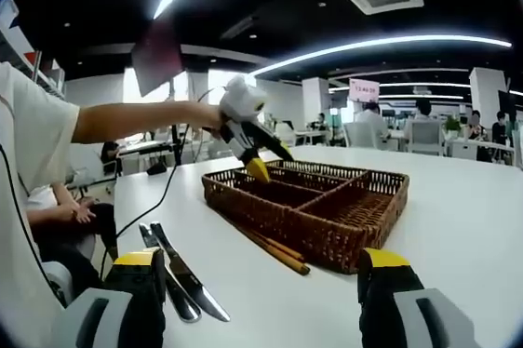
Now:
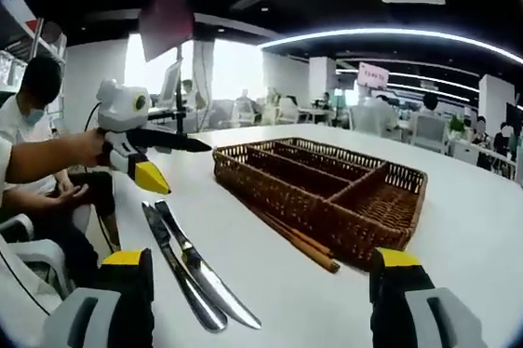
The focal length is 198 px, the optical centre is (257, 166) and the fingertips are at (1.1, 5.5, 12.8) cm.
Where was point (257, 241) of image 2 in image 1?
[235, 251]
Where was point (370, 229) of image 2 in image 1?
[334, 230]
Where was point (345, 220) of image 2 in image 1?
[311, 226]
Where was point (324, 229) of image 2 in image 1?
[295, 236]
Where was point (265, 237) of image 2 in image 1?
[245, 248]
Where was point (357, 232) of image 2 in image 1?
[324, 235]
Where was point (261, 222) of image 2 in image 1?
[241, 236]
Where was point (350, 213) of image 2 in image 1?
[313, 218]
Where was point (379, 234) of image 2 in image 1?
[343, 234]
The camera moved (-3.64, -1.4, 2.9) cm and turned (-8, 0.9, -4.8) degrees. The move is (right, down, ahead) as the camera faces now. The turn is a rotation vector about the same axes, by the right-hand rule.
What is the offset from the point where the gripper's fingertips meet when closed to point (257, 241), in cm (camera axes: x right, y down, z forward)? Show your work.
In image 1: (235, 251)
Lens distortion: small
With the camera's turn undone = (235, 251) rotated by (8, -0.9, 4.8) degrees = (227, 218)
Shift in x = 227 − 257 = -30 px
Pixels from centre = 227 − 257 = -30 px
Depth = (focal length × move right − pixels from centre × move ahead) ÷ shift = (198 × (-3.64) − (-30) × 2.9) ÷ (-30) = (-720.72 − (-87)) ÷ (-30) = -633.72 ÷ (-30) = 21.1 cm
Right of the camera ≈ -0.1 cm
Down from the camera ≈ 8.4 cm
Offset = (right, down, depth) − fingertips = (-0.1, 8.4, 21.1) − (1.1, 5.5, 12.8) = (-1.2, 2.9, 8.3) cm
Between the fingers? no
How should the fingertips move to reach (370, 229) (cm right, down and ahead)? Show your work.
In image 1: (334, 230)
Lens distortion: too large to triangulate
Depth ≈ 15.2 cm
Right of the camera ≈ 10.3 cm
Down from the camera ≈ 5.7 cm
Offset = (right, down, depth) − fingertips = (10.3, 5.7, 15.2) − (1.1, 5.5, 12.8) = (9.2, 0.2, 2.4) cm
Between the fingers? no
